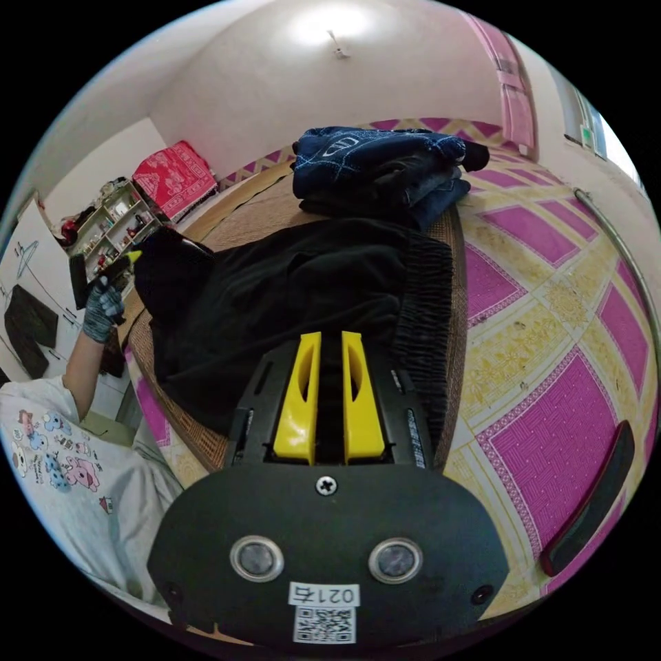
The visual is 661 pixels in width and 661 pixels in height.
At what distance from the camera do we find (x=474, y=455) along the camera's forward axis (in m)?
0.129

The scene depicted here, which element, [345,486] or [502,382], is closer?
[345,486]

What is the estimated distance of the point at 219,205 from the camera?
47.85 inches

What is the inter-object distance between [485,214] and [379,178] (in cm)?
26.8

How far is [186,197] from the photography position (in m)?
1.831

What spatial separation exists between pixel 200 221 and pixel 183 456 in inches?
64.31

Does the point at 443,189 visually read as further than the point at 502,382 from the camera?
Yes

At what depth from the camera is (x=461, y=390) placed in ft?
0.538

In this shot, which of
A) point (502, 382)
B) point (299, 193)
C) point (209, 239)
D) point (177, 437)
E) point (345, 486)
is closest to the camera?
point (345, 486)

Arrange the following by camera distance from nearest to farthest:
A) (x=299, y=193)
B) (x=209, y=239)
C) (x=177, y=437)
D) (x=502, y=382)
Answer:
(x=502, y=382) → (x=177, y=437) → (x=299, y=193) → (x=209, y=239)

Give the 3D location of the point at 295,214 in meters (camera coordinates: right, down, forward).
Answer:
(-0.106, -0.348, 0.491)

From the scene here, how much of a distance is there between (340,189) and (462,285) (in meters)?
0.284

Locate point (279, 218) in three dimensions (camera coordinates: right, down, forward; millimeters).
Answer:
(-159, -352, 512)

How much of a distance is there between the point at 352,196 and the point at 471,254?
9.12 inches

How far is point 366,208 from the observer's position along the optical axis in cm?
29.9

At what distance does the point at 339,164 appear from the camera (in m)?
0.268

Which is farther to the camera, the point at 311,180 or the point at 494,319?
the point at 311,180

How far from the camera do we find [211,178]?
1.978m

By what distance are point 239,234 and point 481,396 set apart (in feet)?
2.393

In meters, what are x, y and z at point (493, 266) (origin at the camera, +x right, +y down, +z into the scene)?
(0.241, -0.103, 0.221)

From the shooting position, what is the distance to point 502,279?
0.208m

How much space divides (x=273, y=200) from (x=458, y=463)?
94.4 centimetres

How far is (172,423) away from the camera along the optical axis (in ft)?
0.811
